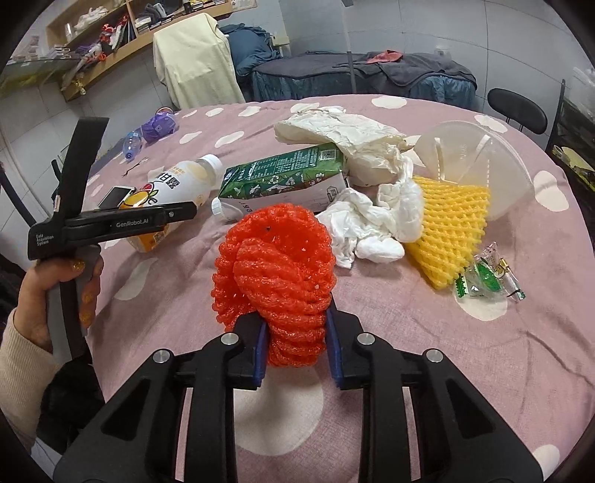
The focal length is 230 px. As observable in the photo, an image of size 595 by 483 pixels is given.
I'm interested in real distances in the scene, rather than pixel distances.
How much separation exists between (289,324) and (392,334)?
0.069 m

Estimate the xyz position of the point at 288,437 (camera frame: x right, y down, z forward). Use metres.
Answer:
(-0.005, 0.106, 0.089)

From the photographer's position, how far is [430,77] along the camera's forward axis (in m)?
0.544

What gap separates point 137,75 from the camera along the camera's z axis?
112.6cm

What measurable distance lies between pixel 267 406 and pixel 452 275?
0.152 metres

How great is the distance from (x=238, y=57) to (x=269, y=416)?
2.353 metres

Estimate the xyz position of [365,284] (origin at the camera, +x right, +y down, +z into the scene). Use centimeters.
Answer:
(4.5, 2.9, 14.9)

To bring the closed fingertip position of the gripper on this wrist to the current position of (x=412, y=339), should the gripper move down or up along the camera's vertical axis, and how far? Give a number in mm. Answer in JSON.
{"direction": "down", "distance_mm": 22}

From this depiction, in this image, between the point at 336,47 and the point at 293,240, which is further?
the point at 336,47

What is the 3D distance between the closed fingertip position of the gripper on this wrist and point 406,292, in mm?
75

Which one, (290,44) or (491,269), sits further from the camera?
(290,44)

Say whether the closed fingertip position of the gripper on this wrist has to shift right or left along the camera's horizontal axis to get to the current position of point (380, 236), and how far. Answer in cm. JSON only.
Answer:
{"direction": "right", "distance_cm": 5.7}

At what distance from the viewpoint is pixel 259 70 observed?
1441 mm

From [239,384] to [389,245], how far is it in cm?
12.6

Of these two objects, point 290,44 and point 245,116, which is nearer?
point 245,116

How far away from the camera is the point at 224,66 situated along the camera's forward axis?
1.042 meters

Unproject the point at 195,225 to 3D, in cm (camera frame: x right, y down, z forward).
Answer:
(-11.2, -1.7, 23.1)

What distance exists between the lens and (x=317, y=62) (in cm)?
106.9

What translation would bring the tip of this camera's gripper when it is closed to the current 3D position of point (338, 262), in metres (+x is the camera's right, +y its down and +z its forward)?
(0.027, -0.021, 0.030)

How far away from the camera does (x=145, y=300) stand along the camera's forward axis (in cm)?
18.3

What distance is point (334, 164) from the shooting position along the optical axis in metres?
0.162

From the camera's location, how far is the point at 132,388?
45 millimetres

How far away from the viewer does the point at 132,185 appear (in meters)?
0.433

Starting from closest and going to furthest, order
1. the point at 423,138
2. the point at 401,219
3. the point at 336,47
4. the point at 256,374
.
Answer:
the point at 256,374, the point at 401,219, the point at 423,138, the point at 336,47

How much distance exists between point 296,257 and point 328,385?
7.4cm

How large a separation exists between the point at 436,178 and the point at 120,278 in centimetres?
37.6

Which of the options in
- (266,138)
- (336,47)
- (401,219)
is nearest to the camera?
(401,219)
